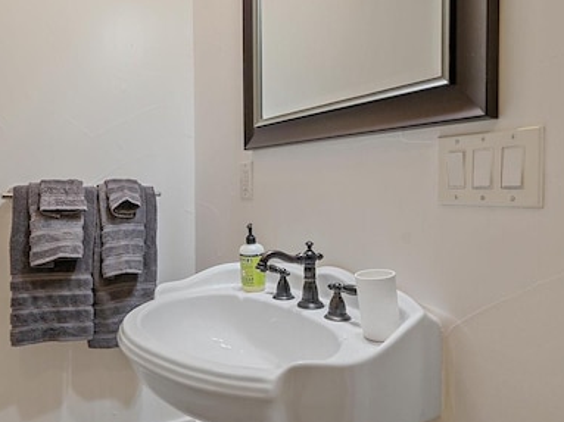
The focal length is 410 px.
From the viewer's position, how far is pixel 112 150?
4.74ft

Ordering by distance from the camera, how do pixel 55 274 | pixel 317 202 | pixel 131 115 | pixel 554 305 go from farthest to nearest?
pixel 131 115
pixel 55 274
pixel 317 202
pixel 554 305

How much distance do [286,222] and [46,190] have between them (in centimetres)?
77

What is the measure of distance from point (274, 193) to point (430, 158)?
0.51 metres

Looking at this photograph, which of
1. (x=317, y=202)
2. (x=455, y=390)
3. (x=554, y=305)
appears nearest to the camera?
(x=554, y=305)

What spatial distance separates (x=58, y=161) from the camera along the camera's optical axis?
1.34m

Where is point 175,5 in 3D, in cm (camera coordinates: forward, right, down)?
(156, -42, -82)

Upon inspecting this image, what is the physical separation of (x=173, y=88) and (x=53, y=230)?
71 cm

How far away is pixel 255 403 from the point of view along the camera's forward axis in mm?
610

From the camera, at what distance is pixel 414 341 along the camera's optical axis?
2.38 ft

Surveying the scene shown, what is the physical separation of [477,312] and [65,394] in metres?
1.38

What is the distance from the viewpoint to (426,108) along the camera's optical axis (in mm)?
772

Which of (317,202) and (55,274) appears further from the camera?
(55,274)

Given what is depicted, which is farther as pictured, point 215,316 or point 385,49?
point 215,316

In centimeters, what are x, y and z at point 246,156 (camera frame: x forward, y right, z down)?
(132, -12, -18)

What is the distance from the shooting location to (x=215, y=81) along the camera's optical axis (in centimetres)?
148

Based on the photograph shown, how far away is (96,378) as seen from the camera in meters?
1.46

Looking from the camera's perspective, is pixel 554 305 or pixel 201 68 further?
pixel 201 68

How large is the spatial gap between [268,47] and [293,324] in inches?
30.7

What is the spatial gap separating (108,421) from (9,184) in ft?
3.06

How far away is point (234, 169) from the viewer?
139 centimetres

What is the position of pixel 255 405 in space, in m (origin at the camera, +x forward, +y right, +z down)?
(0.61, -0.04, 0.28)

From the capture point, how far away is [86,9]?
1.37 m
